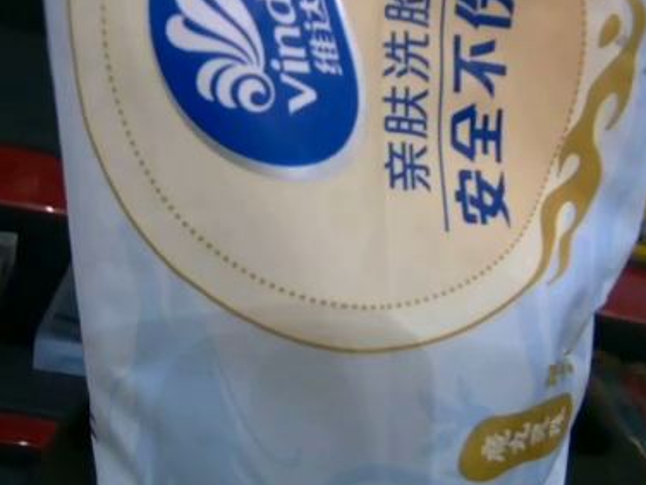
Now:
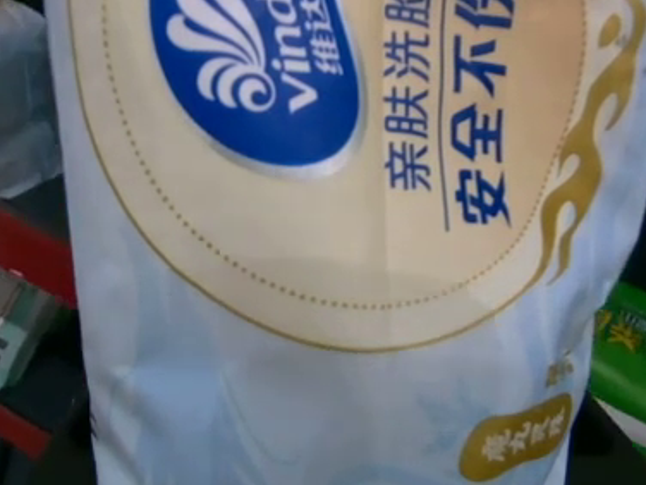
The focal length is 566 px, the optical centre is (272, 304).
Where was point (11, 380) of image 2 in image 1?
out of view
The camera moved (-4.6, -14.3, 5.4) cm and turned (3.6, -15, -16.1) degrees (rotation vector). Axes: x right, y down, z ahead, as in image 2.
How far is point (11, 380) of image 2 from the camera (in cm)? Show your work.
In image 1: out of view, so can't triangulate
Estimated depth ~ 75.2 cm
